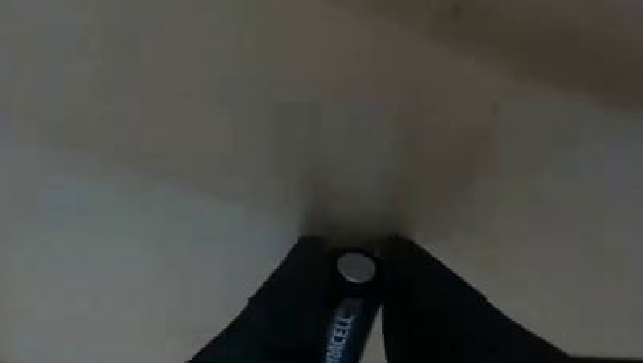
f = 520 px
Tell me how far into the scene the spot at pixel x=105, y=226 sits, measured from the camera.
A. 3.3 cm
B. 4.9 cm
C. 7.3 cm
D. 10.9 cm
D. 10.9 cm
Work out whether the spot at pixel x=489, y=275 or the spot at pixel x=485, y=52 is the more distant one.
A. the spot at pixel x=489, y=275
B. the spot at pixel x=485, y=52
A. the spot at pixel x=489, y=275
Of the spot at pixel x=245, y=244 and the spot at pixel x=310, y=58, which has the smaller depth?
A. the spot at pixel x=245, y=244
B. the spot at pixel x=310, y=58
B. the spot at pixel x=310, y=58
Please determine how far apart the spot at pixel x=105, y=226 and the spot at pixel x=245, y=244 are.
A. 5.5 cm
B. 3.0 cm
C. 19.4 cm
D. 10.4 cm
B. 3.0 cm
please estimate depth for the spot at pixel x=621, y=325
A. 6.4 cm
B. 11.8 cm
B. 11.8 cm
